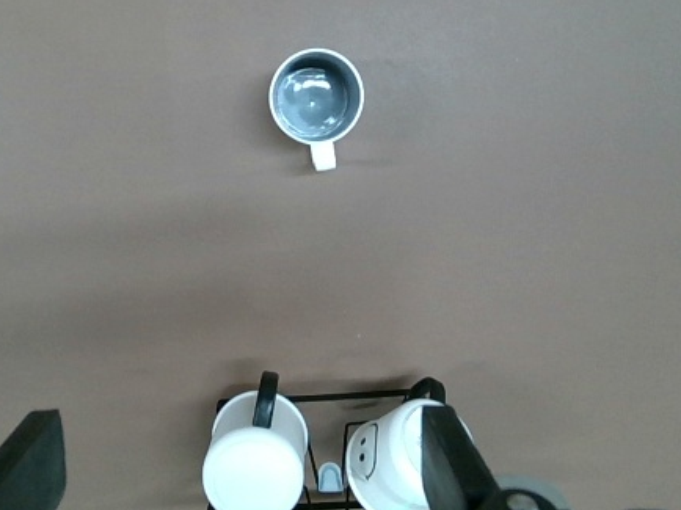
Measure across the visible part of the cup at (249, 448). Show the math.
True size: about 8.1 cm
Opposite edges: (211, 445), (305, 453)
Size in the image = sqrt((305 - 211)^2 + (453 - 445)^2) = 94 px
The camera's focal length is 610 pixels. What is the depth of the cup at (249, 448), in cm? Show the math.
Depth = focal length * true size / size in the image = 610 * 8.1 / 94 = 52.6 cm
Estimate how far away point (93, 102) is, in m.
0.624
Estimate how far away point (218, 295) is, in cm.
64.6
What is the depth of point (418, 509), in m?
0.512
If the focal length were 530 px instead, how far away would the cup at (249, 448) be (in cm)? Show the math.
Depth = focal length * true size / size in the image = 530 * 8.1 / 94 = 45.7 cm
